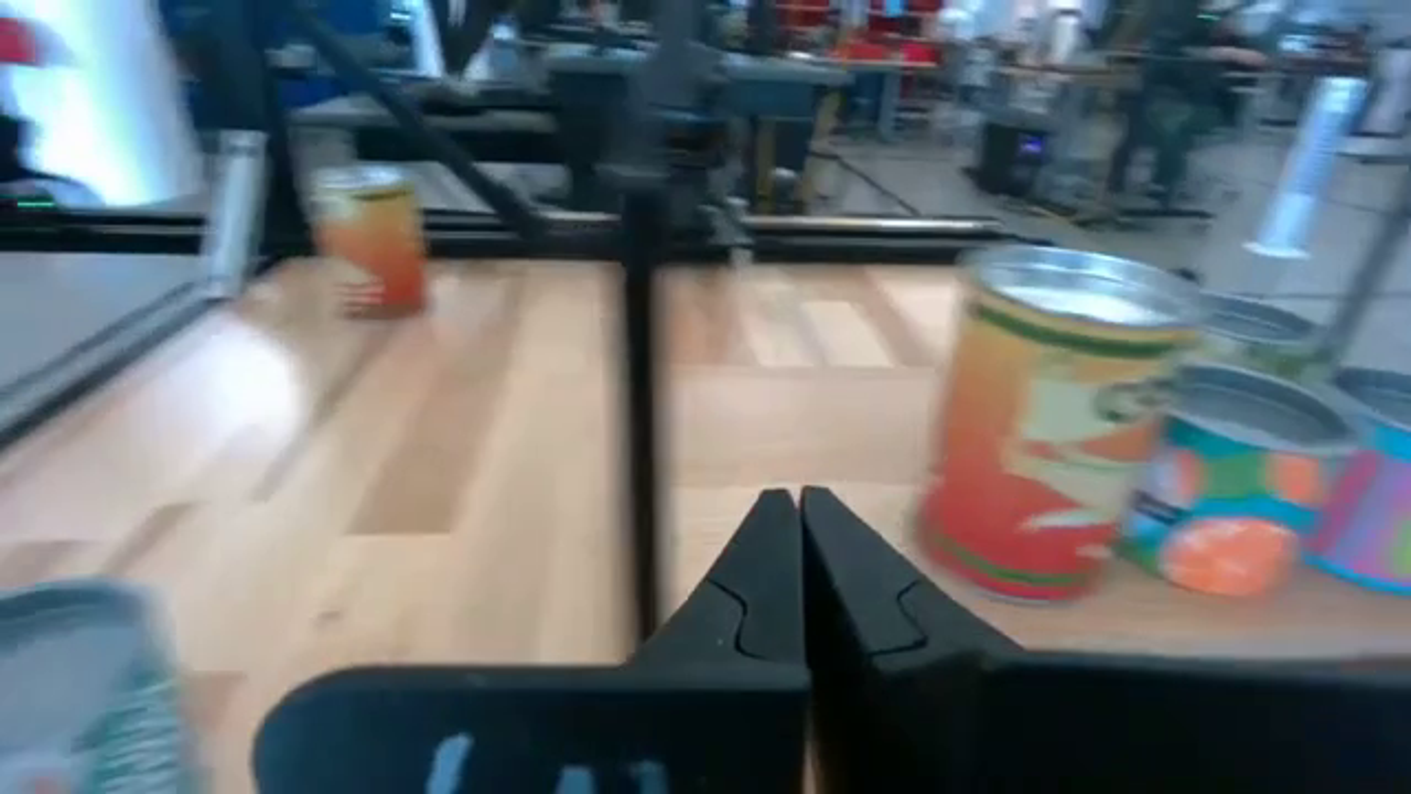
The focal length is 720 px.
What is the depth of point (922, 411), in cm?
34.7
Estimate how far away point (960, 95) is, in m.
5.24
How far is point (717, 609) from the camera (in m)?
0.07
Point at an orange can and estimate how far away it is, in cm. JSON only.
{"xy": [1054, 420], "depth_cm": 20.3}
